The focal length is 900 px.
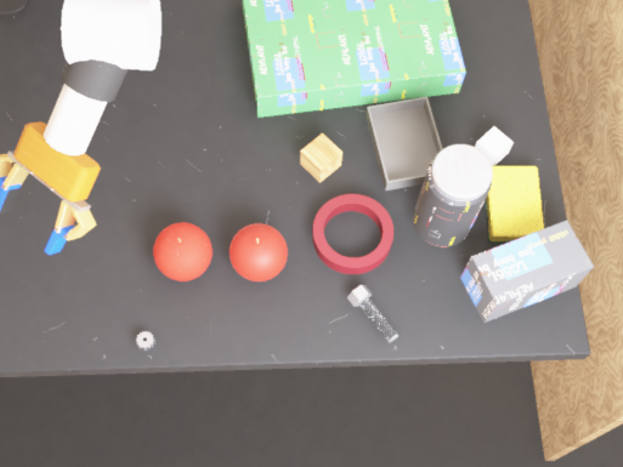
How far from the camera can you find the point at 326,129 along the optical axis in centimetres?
124.1

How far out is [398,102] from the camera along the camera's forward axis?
4.043 ft

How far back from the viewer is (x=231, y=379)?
195.1cm

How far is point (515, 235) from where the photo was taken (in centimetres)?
116.0

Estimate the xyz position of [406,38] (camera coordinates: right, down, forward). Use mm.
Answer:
(129, -267, 1237)

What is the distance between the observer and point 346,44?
1.231 meters

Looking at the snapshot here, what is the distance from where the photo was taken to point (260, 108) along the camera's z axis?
1223 mm

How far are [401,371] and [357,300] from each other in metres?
0.885

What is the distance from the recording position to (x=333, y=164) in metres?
1.193

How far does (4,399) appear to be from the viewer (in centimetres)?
191.7

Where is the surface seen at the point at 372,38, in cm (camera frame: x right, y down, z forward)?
(8.3, -26.8, 123.6)

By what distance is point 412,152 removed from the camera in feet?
4.025

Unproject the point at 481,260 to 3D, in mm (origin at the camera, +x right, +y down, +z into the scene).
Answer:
(203, 32, 1091)

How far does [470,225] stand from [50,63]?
637 millimetres
